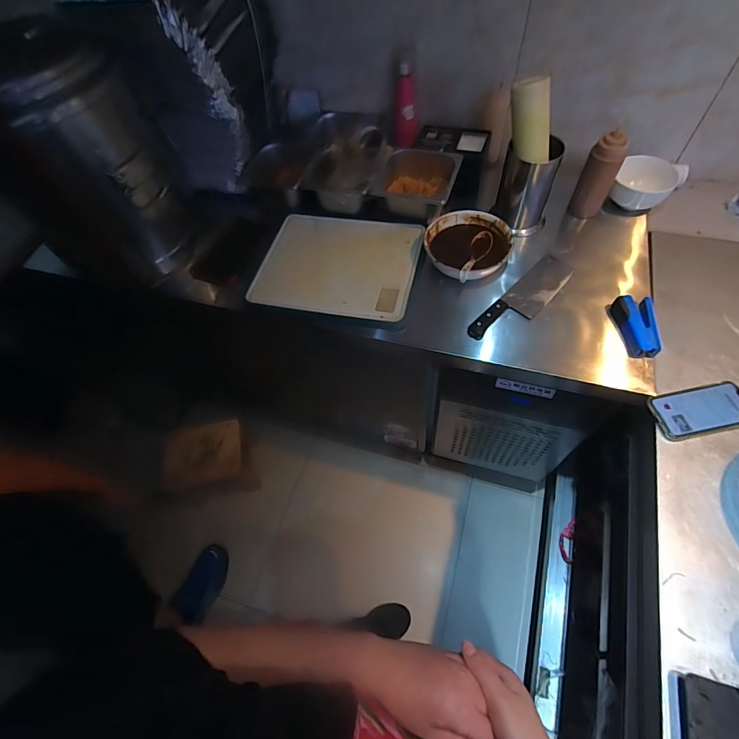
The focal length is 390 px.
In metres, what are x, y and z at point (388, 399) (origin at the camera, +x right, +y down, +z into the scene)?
(0.071, 0.110, 1.434)

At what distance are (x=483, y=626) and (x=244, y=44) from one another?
1.63 metres

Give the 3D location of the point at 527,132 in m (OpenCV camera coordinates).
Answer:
(0.305, -0.458, 0.756)

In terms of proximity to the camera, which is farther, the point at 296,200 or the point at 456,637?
the point at 456,637

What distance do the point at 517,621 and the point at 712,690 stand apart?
0.81m

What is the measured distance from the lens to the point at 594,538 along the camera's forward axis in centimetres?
103.7

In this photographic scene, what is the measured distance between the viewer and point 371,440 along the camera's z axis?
1.48 m

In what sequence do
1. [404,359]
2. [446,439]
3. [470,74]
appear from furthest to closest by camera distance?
[404,359]
[446,439]
[470,74]

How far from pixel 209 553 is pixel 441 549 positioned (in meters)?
0.77

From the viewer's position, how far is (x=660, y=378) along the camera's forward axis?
0.69m

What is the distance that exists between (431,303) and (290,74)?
75.8cm

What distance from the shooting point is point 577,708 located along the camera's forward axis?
900mm

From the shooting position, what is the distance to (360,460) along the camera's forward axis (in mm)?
1489

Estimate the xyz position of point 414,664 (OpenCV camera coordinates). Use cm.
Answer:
(4.4, 29.1, 38.5)

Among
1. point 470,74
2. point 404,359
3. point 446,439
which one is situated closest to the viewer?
point 470,74

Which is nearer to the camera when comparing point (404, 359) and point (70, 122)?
point (70, 122)

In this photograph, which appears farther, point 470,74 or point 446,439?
point 446,439

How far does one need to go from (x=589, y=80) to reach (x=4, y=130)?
1382 millimetres

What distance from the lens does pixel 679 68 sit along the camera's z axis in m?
0.80

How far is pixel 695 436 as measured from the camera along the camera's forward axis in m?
0.62

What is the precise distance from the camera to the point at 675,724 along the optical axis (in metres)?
0.46

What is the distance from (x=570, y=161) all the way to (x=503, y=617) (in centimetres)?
129.1

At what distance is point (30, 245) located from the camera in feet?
3.58
